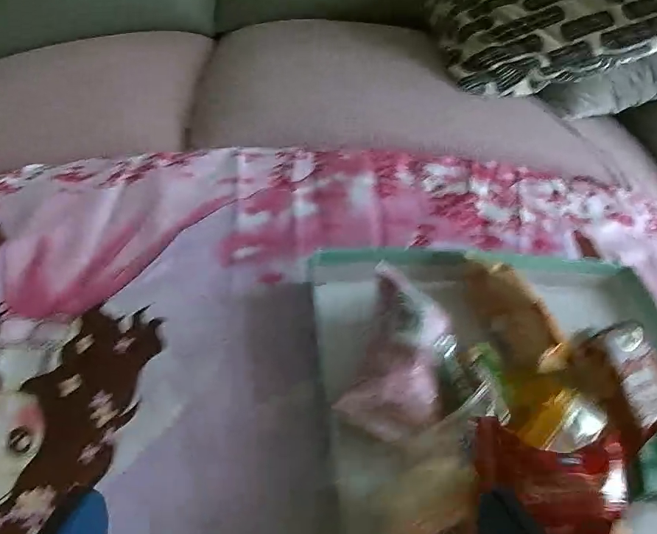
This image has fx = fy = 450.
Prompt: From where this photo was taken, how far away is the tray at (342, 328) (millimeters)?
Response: ~291 mm

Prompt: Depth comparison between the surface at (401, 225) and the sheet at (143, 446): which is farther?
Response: The surface at (401, 225)

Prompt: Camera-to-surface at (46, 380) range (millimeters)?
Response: ~241 mm

